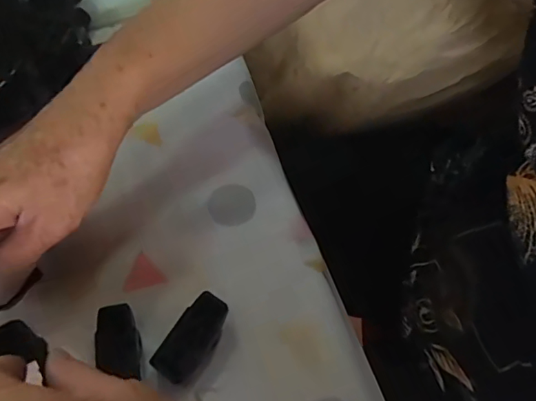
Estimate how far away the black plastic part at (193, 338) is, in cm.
27.7
